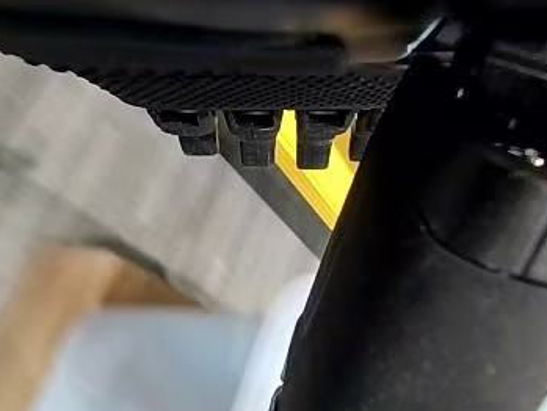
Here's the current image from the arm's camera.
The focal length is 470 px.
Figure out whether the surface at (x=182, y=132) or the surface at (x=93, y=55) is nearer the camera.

the surface at (x=93, y=55)

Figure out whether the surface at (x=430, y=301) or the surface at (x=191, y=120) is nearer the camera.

the surface at (x=430, y=301)

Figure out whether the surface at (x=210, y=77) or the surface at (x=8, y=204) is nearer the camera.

the surface at (x=210, y=77)

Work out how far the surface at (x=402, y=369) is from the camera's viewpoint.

7.0 cm

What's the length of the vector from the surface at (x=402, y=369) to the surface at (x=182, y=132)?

10.8 cm

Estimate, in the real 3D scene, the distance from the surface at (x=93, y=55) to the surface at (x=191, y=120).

7.9 cm

